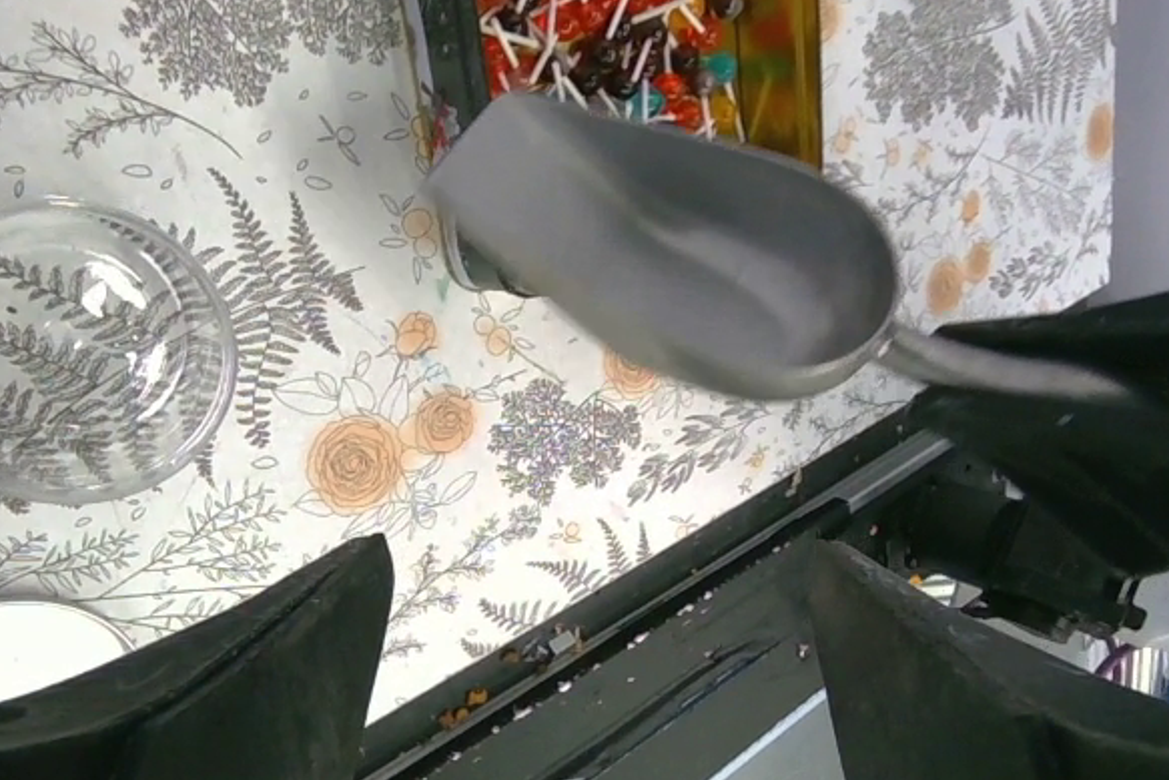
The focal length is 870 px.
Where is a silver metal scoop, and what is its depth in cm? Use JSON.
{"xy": [708, 257], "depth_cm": 27.2}
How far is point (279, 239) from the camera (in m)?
0.313
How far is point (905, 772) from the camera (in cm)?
10.1
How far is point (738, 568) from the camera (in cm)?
50.6
